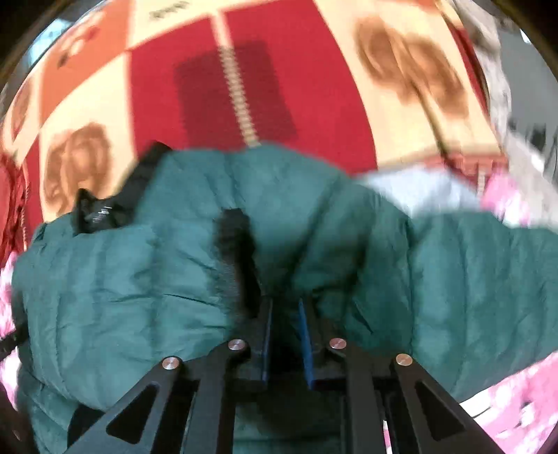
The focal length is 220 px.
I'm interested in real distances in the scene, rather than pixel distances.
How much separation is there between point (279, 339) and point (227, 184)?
0.383 ft

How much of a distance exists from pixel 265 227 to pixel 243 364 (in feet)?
0.302

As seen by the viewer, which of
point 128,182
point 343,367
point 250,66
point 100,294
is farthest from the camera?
point 250,66

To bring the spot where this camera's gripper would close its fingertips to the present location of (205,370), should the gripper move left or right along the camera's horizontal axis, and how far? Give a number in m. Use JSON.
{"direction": "left", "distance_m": 0.026}

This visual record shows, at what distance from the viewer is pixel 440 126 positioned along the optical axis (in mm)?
190

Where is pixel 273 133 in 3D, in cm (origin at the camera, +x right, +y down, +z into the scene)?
(-0.8, -12.2, 20.8)

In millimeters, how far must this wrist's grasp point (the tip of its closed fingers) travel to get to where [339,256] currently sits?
47

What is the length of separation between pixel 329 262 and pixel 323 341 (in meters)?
0.060

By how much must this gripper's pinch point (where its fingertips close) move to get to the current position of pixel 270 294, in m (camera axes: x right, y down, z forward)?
(-0.007, -0.008, -0.003)

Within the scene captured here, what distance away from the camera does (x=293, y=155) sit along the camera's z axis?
163 mm

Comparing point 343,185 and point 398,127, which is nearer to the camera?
point 343,185

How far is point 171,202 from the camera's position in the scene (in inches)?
6.19

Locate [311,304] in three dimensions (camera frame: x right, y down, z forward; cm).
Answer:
(1.5, 2.8, 10.4)

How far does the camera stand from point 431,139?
0.681 feet

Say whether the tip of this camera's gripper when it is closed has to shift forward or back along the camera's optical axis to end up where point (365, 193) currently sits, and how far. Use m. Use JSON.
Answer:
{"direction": "forward", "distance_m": 0.024}

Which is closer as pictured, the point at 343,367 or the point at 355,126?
the point at 343,367

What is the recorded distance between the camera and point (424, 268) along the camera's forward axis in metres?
0.110

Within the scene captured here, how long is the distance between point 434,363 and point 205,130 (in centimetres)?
28.3

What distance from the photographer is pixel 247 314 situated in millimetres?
103

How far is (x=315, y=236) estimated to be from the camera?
0.137 metres

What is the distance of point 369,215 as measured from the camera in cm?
14.6

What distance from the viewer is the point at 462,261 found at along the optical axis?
0.350 feet

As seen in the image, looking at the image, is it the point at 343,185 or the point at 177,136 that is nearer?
the point at 343,185

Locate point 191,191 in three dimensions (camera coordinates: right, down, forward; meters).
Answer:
(-0.072, -0.045, 0.159)

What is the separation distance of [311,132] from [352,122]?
0.049 meters

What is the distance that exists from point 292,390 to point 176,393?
2.44 inches

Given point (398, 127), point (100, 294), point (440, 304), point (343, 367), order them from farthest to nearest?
point (398, 127) > point (100, 294) > point (440, 304) > point (343, 367)
